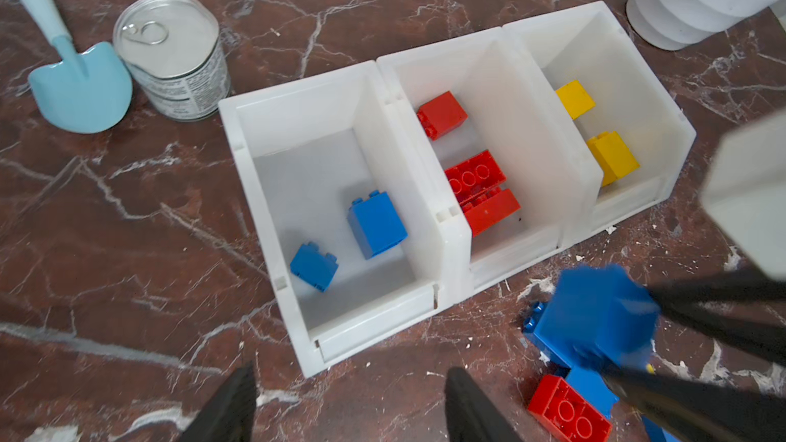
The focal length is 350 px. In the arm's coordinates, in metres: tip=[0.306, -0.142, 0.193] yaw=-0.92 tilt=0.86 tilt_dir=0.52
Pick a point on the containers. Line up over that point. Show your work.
Containers: pixel (445, 226)
Where the gripper would land: (313, 361)
Gap right in the picture ≈ 0.082 m
Gap up in the picture ≈ 0.077 m
Picture right, in the arm's axes = (cos(yaw), sin(yaw)) = (cos(-0.92), sin(-0.92)) = (0.606, -0.796)
Picture up, in the arm's axes = (-sin(yaw), cos(yaw)) = (0.796, 0.606)
Move = gap right * picture right + gap up * picture up = 0.082 * (0.606, -0.796) + 0.077 * (0.796, 0.606) = (0.111, -0.019) m
Goal = tip + move = (0.306, -0.142) + (0.111, -0.019) = (0.417, -0.161) m
Distance to move = sqrt(0.111^2 + (-0.019)^2) = 0.113 m
Lined up to begin with (within 0.02 m)? 0.113 >= 0.02, so no
